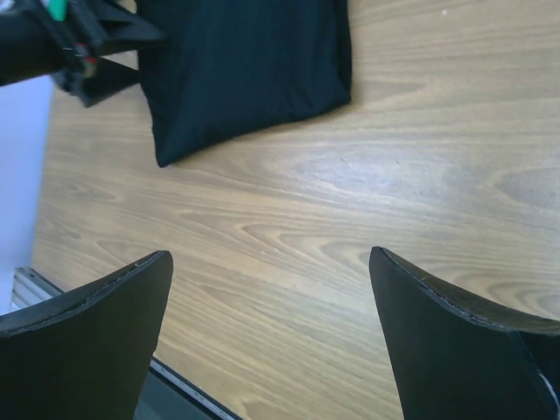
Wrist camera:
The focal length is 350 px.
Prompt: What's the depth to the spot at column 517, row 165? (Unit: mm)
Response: 215 millimeters.

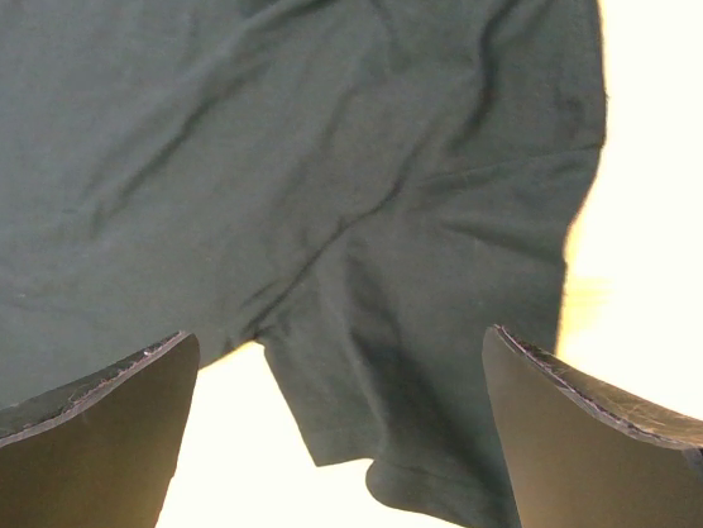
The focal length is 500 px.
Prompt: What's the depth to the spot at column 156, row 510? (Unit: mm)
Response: 117 millimeters.

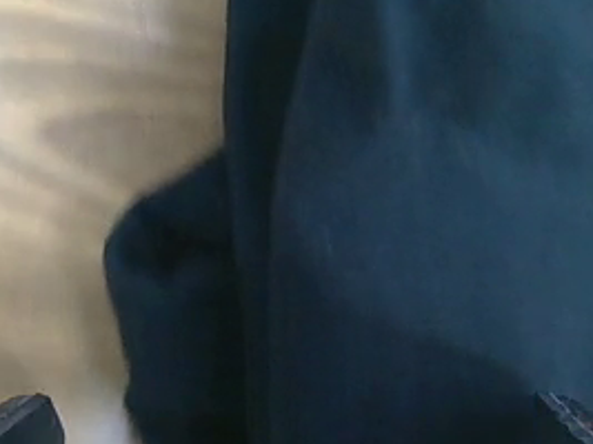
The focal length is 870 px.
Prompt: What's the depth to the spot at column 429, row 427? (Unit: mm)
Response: 138 millimeters.

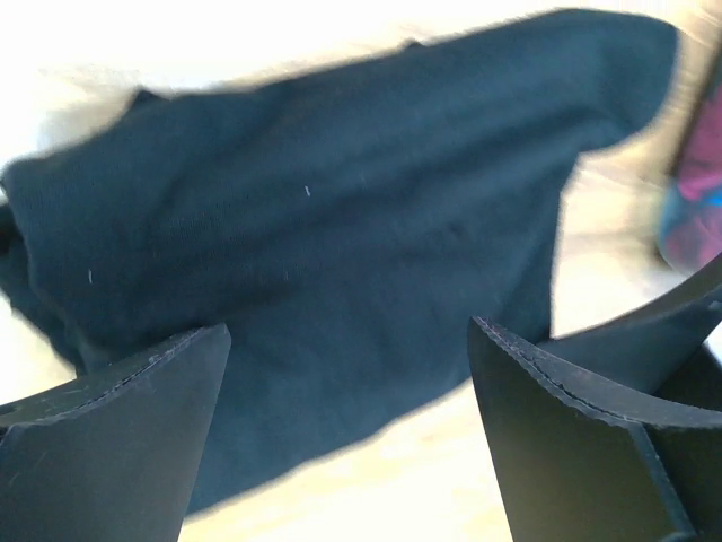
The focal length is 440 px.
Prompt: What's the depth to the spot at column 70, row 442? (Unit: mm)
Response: 70 millimeters.

